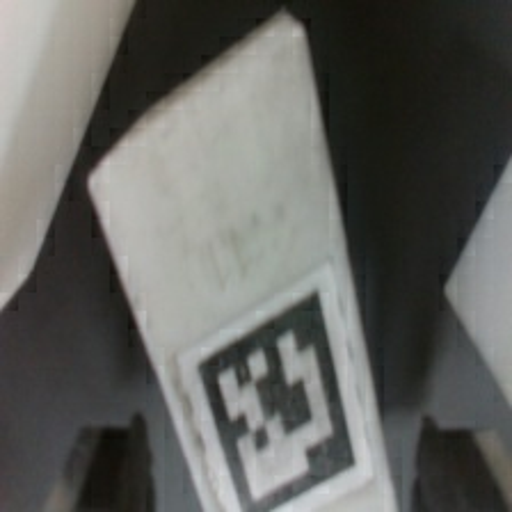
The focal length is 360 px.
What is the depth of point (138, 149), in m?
0.047
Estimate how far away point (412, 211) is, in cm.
8.3
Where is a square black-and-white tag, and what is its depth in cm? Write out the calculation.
Position in the image: (280, 426)
Edges: (193, 415), (354, 381)
Size in the image = sqrt((354 - 193)^2 + (415 - 381)^2) = 165 px
True size: about 2.5 cm
Distance = focal length * true size / size in the image = 360 * 2.5 / 165 = 5.5 cm
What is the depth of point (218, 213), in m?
0.049
